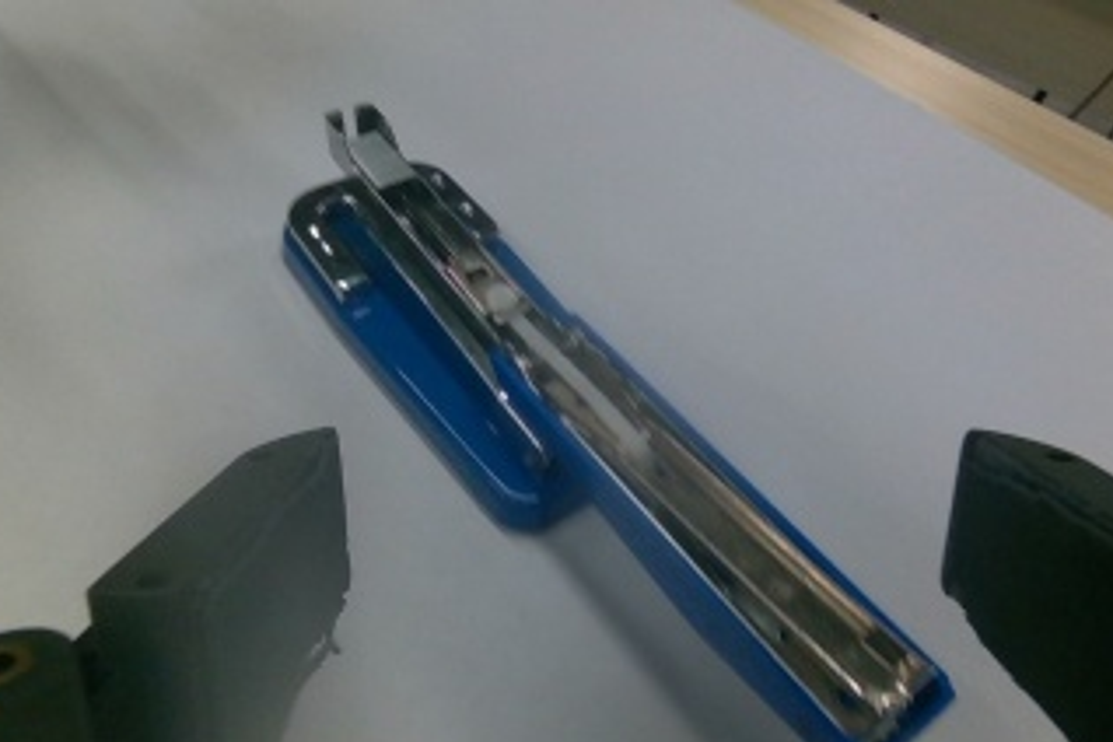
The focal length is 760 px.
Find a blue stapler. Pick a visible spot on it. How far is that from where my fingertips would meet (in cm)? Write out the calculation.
Where the fingertips would meet: pixel (636, 463), depth ~ 11.2 cm
Blue stapler: pixel (554, 428), depth ~ 16.6 cm
Ahead = object depth - fingertip depth = 16.6 - 11.2 = 5.4 cm
Right of the fingertips ~ -1.3 cm
Down from the fingertips ~ -0.4 cm
Distance = sqrt(ahead**2 + right**2 + down**2) = sqrt(5.4**2 + (-1.3)**2 + (-0.4)**2) = 5.6 cm
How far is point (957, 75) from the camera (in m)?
0.396
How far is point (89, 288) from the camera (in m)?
0.223
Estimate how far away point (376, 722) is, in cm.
15.3
